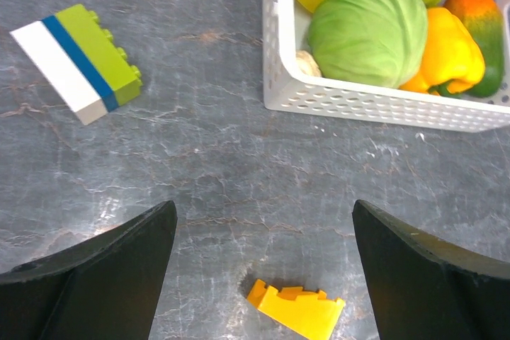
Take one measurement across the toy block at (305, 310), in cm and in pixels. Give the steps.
Real size: about 7.0 cm
Edges: (253, 286), (335, 324)
Size in pixels = sqrt((335 - 253)^2 + (324 - 286)^2) = 90 px
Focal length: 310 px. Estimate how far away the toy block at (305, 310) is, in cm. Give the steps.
Depth = focal length * real size / size in pixels = 310 * 7.0 / 90 = 24.1 cm
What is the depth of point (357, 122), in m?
0.310
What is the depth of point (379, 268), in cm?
11.5
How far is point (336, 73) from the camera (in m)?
0.248
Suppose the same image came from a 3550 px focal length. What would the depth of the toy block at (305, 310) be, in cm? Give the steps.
Depth = focal length * real size / size in pixels = 3550 * 7.0 / 90 = 276.1 cm
